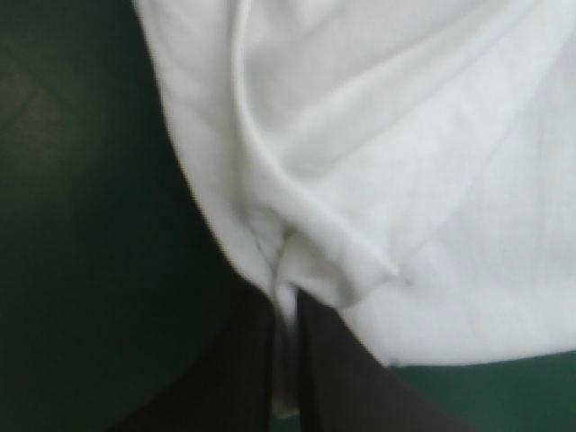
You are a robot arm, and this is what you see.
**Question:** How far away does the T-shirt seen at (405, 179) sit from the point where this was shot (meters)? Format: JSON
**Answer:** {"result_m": 0.106}

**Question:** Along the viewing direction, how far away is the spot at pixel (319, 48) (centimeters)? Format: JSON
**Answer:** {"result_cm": 9.3}

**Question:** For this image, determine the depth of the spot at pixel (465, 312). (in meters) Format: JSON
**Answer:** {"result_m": 0.123}

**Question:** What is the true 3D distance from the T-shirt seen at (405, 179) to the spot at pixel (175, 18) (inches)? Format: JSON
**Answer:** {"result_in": 2.4}

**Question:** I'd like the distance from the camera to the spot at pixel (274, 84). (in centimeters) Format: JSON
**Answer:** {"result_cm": 9.5}

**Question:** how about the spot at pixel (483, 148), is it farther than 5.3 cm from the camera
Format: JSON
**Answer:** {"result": true}

